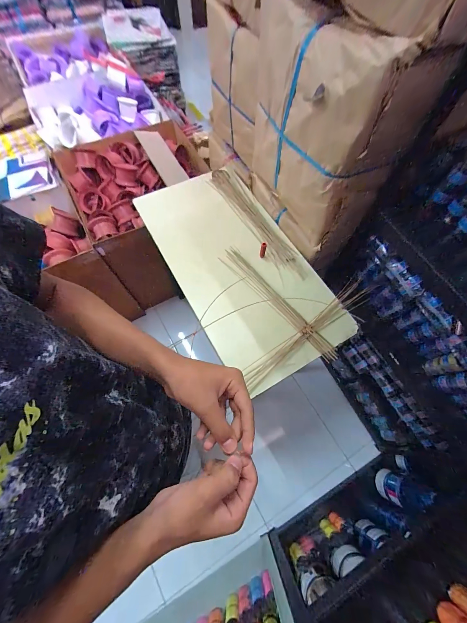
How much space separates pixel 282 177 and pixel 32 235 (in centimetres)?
63.6

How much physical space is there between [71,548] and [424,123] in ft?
2.787

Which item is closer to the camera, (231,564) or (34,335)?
(34,335)

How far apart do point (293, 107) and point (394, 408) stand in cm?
113.0

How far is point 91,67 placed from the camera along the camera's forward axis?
1.594 meters

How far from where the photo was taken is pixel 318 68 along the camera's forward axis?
1.456 feet

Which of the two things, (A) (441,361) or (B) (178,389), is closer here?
(B) (178,389)

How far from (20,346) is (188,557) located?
1.465 metres

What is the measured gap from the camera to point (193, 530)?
23.6 cm

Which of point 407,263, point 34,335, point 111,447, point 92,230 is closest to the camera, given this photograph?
point 34,335

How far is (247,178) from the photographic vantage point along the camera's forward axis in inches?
37.24

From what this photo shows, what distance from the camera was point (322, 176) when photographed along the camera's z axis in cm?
56.7

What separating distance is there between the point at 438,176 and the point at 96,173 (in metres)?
1.387

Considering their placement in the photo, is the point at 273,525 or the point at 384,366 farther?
the point at 273,525

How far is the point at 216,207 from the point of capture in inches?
35.28

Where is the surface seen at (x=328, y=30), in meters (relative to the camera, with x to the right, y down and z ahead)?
(0.172, -0.498, 0.441)

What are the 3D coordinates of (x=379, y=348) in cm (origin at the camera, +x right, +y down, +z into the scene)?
(58.8, 14.9, 92.6)

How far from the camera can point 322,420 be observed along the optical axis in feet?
4.414

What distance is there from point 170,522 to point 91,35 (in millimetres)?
2596

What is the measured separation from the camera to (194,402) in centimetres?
28.1

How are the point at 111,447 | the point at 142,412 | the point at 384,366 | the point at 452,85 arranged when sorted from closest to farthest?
1. the point at 111,447
2. the point at 142,412
3. the point at 452,85
4. the point at 384,366

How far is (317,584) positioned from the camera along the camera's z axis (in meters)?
0.797

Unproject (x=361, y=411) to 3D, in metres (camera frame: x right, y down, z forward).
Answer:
(0.678, 0.524, 1.203)
